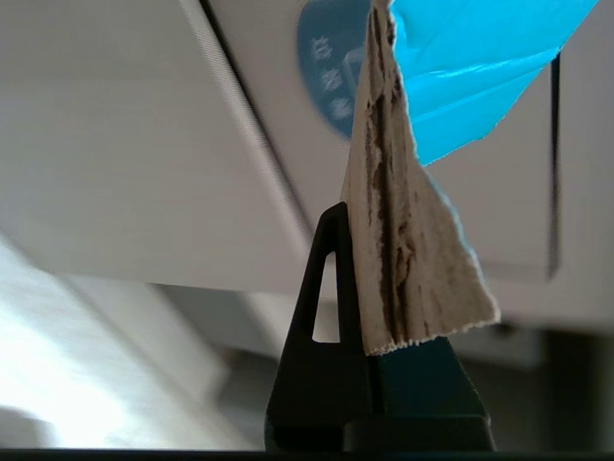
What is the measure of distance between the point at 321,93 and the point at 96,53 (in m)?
0.170

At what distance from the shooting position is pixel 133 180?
413 millimetres

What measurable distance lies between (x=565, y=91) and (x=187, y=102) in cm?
24.4

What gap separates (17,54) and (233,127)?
0.189m

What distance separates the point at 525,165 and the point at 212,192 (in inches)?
9.96

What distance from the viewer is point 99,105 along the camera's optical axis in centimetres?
35.1

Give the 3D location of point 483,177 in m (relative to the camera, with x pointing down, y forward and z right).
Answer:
(-0.034, 0.266, 0.113)

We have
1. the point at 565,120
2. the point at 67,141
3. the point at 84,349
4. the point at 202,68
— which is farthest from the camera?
the point at 84,349

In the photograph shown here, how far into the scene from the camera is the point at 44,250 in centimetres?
63.0

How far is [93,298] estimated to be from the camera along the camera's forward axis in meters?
0.769

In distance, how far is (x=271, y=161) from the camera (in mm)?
345

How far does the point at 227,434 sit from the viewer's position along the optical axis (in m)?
1.063

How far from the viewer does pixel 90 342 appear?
2.599ft

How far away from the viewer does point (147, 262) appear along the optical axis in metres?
0.533

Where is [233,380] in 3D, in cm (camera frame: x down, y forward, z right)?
(36.9, 103.8, -18.2)

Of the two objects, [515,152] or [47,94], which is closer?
[515,152]

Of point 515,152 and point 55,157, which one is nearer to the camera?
point 515,152

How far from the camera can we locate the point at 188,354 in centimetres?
93.8

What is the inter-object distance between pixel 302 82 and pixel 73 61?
0.599 feet

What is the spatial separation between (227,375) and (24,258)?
0.525m

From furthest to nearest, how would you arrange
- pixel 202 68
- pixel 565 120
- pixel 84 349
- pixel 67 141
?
pixel 84 349 > pixel 67 141 > pixel 202 68 > pixel 565 120

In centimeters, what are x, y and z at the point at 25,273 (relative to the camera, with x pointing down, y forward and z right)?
(7.1, 71.0, -47.0)

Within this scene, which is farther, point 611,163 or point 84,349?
point 84,349
